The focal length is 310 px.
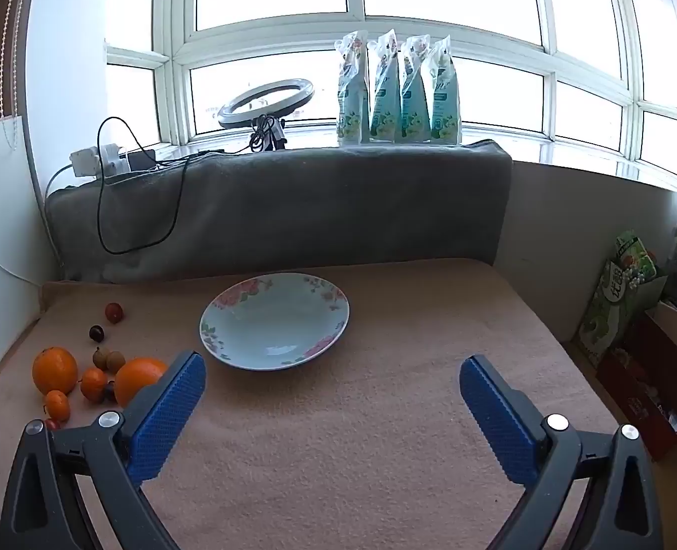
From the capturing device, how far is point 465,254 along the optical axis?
0.479m

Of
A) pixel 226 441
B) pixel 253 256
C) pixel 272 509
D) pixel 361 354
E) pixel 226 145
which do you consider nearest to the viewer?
pixel 272 509

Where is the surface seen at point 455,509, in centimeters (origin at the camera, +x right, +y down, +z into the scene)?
(9.0, 17.8, 17.0)

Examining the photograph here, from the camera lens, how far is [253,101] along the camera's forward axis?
28.26 inches

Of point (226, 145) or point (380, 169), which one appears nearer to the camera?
point (380, 169)

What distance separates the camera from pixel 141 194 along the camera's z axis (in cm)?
37.7

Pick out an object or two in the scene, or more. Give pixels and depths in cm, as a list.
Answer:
- plate (274, 321): 38.2 cm

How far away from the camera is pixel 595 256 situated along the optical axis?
50.7cm

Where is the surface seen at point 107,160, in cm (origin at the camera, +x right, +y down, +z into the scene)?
(-38.2, -18.8, 37.6)

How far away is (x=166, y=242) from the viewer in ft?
1.359

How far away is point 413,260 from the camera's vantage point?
480 mm

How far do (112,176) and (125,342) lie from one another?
0.248 meters

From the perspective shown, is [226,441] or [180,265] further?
[180,265]

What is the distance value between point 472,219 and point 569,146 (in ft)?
4.042

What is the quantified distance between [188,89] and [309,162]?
977mm

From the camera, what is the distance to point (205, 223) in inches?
15.81

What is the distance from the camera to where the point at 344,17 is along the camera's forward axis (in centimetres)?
83.0

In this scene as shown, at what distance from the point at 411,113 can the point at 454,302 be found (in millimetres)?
373
